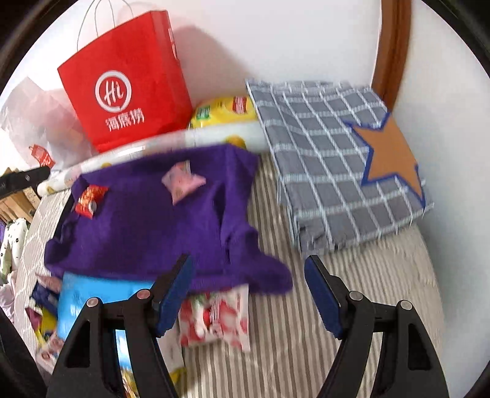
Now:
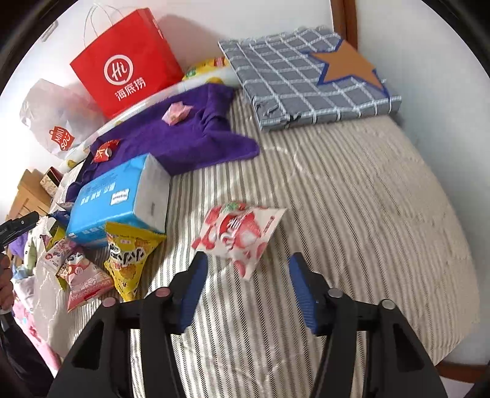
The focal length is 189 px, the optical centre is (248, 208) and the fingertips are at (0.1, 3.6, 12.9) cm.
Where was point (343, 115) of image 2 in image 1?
[382, 236]
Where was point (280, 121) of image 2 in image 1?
[324, 252]
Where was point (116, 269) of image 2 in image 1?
out of view
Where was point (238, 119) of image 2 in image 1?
[264, 219]
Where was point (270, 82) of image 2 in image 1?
[315, 179]
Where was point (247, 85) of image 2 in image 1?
[290, 185]
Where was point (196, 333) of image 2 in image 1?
out of view
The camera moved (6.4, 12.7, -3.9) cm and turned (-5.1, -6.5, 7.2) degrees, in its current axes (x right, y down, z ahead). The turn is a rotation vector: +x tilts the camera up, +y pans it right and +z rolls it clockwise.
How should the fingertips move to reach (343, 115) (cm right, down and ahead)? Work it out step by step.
In image 1: (382, 236)
Lens distortion: too large to triangulate
Estimated depth ≈ 22.1 cm
Right of the camera ≈ 13.6 cm
Down from the camera ≈ -13.1 cm
From the fingertips = (right, down, depth) − fingertips = (13.6, -13.1, 22.1) − (0.1, 3.6, 12.9) = (13.5, -16.7, 9.2) cm
Is that point where the fingertips would close? no
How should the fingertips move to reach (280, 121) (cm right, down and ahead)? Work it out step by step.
In image 1: (324, 252)
Lens distortion: too large to triangulate
Estimated depth ≈ 21.8 cm
Right of the camera ≈ 4.1 cm
Down from the camera ≈ -10.9 cm
From the fingertips = (right, down, depth) − fingertips = (4.1, -10.9, 21.8) − (0.1, 3.6, 12.9) = (4.0, -14.5, 8.9) cm
Is that point where the fingertips would close? no
